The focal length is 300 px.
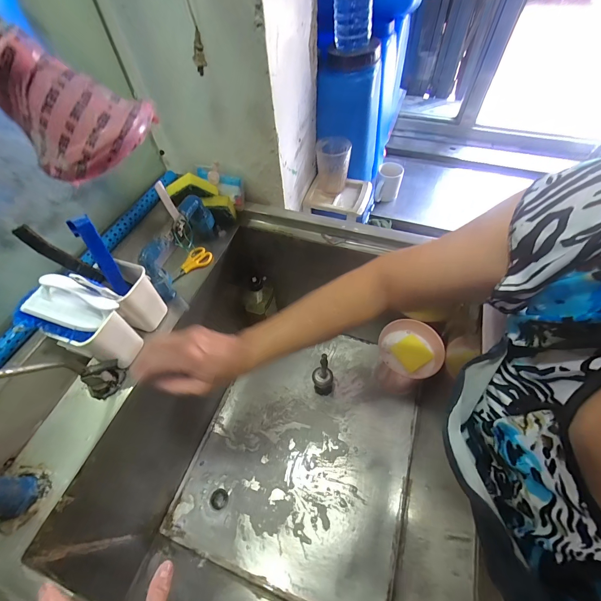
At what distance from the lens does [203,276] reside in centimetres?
62.5

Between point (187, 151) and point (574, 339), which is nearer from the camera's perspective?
point (574, 339)

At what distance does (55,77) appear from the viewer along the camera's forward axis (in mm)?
131

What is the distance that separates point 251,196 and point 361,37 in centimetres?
46.2

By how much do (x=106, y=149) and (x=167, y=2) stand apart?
479mm

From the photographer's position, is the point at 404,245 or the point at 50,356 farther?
the point at 404,245

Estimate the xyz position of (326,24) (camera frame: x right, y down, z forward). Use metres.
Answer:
(0.060, -0.643, 0.687)

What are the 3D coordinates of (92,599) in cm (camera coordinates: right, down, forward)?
(-24.1, 34.6, 35.4)

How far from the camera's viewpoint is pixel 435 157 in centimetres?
127.1

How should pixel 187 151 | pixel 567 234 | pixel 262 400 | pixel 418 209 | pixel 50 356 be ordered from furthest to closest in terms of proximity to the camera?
pixel 418 209, pixel 262 400, pixel 187 151, pixel 50 356, pixel 567 234

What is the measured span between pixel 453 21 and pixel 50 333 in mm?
2078

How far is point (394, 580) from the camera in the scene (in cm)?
64.8

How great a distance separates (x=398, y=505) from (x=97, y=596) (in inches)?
23.67

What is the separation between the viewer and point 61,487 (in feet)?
1.361

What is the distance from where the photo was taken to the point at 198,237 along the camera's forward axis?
654 millimetres

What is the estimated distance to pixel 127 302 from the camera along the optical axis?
452 millimetres

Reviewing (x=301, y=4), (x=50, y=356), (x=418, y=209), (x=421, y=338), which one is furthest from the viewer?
(x=418, y=209)

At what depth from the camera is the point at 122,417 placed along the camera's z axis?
2.600 feet

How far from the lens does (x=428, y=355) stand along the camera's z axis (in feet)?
2.453

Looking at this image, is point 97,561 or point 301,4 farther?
point 301,4

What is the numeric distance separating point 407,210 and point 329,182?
346mm

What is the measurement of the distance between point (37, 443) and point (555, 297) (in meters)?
0.645

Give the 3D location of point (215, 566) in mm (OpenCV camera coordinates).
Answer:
(-187, 580, 668)
